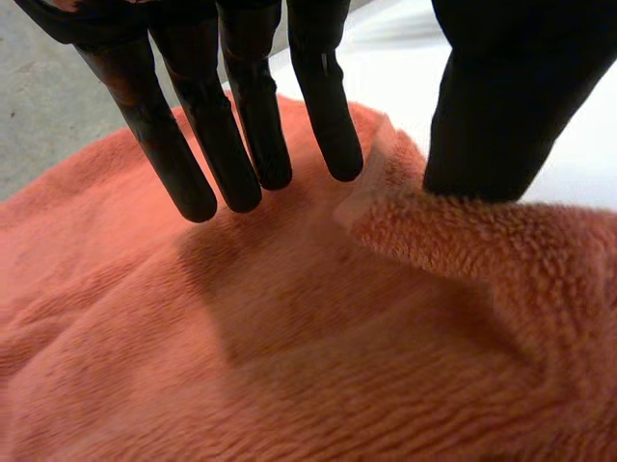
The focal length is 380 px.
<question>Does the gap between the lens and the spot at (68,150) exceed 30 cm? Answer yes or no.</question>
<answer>Yes</answer>
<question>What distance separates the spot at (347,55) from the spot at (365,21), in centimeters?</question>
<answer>About 16.9 cm.</answer>
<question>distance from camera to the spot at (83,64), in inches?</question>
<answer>Approximately 21.9 in.</answer>
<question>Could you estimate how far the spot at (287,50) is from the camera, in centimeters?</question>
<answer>It's 65.4 cm away.</answer>
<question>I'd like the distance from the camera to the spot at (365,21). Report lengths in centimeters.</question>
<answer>Somewhere near 53.9 cm.</answer>
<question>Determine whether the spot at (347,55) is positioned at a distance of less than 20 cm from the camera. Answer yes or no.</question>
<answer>No</answer>
